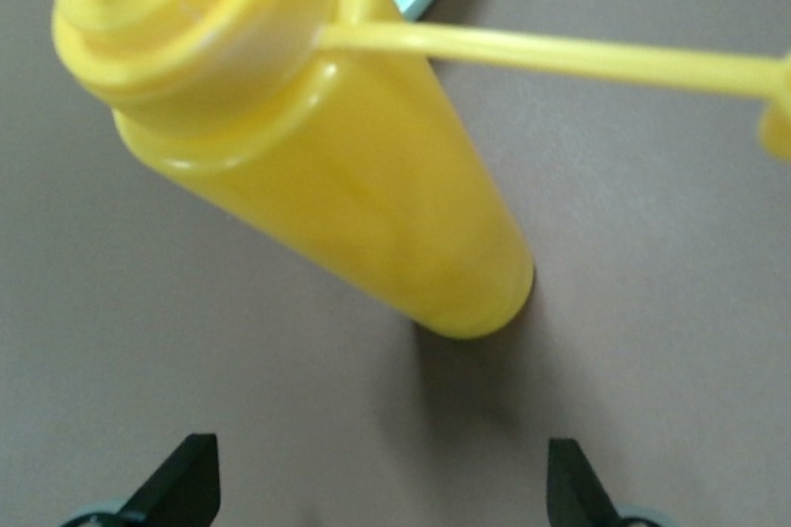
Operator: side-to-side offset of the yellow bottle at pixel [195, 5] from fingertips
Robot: Left: 17 mm
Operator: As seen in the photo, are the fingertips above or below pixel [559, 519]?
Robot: Above
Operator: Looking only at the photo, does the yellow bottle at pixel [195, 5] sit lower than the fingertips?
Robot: No
